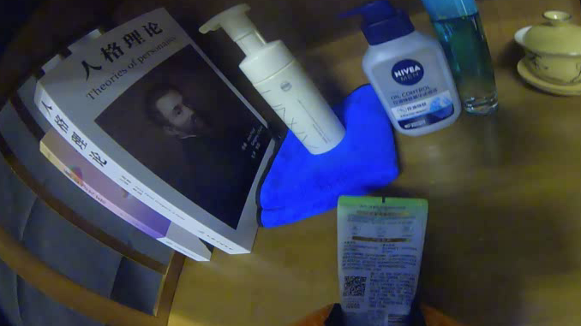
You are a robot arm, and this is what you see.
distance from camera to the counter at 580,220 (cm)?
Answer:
9.0 cm
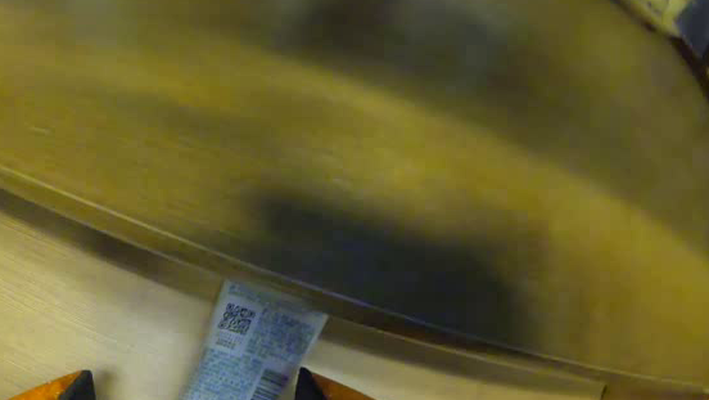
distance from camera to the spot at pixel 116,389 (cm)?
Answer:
13.8 cm
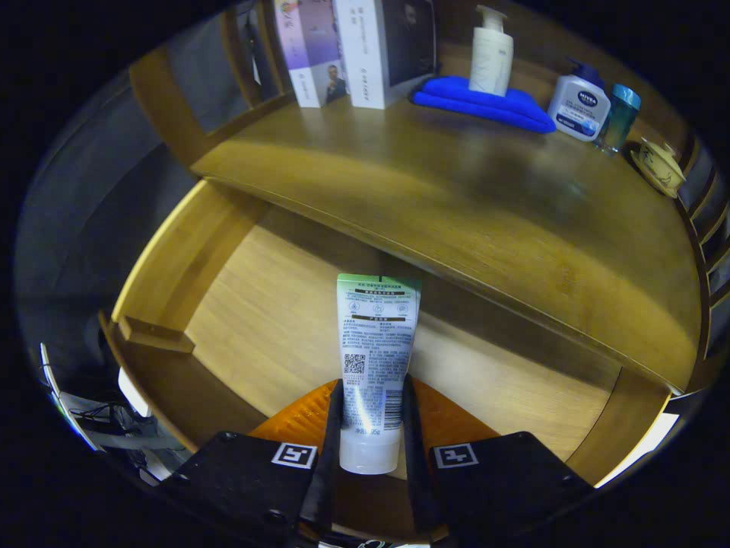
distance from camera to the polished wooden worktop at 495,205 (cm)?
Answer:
11.6 cm
